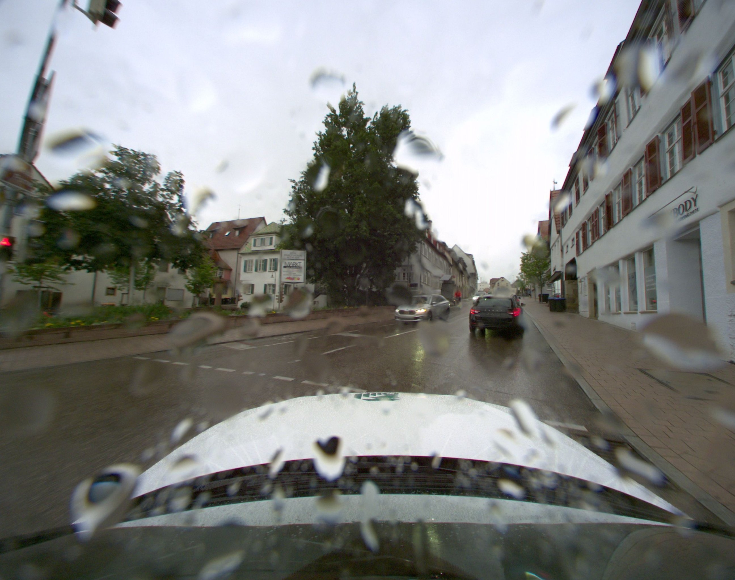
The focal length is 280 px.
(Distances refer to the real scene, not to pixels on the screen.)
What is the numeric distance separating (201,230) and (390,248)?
1165cm

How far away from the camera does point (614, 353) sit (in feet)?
21.4

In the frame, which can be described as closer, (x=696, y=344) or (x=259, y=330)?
(x=696, y=344)

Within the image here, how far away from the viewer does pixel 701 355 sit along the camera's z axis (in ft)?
19.9

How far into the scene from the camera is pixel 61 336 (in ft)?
26.3

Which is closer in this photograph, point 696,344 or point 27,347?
point 696,344

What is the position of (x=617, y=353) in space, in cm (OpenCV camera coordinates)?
(576, 152, 647)

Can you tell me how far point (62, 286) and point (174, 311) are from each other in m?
15.1

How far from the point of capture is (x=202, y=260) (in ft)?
41.5

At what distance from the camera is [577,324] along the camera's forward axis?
11.8 metres

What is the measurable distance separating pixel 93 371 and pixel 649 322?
1461 cm

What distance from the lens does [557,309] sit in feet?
69.8

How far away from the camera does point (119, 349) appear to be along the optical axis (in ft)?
24.6

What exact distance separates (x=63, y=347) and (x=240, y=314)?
19.6 ft

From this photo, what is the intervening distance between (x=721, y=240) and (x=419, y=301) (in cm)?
1116

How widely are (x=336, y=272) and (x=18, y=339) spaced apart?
1572cm

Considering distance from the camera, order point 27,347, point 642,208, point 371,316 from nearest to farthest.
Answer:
point 27,347
point 642,208
point 371,316

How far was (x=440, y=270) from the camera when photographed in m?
38.8

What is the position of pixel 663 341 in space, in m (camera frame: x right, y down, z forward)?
(7.92, 1.42, 7.49)

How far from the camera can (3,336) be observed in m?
7.25

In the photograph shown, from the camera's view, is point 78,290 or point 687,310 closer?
point 687,310

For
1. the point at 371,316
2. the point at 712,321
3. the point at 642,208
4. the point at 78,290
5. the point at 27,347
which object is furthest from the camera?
the point at 78,290

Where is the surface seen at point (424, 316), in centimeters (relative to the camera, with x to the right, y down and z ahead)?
(254, 135, 1342)
